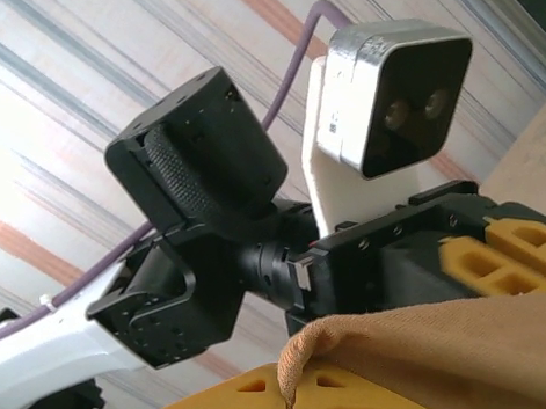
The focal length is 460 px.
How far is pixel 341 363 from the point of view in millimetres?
85

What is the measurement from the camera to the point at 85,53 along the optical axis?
0.681 meters

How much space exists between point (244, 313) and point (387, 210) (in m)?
0.638

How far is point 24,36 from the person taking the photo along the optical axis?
0.666 metres

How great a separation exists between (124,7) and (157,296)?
570 millimetres

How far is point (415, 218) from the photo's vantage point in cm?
15.7

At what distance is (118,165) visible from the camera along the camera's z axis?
214 mm

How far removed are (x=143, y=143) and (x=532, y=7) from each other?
3.384 meters

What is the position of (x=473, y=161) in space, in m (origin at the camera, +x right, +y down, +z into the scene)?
(0.356, -0.076, 0.797)

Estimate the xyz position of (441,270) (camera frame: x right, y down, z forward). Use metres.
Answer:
(0.049, 0.019, 0.129)

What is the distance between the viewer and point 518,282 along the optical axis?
0.126m

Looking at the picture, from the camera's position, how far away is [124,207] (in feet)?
2.392

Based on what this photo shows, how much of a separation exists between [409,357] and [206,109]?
14.0 centimetres

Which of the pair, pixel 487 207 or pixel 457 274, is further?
pixel 487 207

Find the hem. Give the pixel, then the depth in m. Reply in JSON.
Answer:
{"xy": [502, 349], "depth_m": 0.083}

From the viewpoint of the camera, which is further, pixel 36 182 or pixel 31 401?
pixel 36 182

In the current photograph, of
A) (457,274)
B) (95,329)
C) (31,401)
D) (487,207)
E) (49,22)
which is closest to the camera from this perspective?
(457,274)

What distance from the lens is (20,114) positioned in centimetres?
68.3
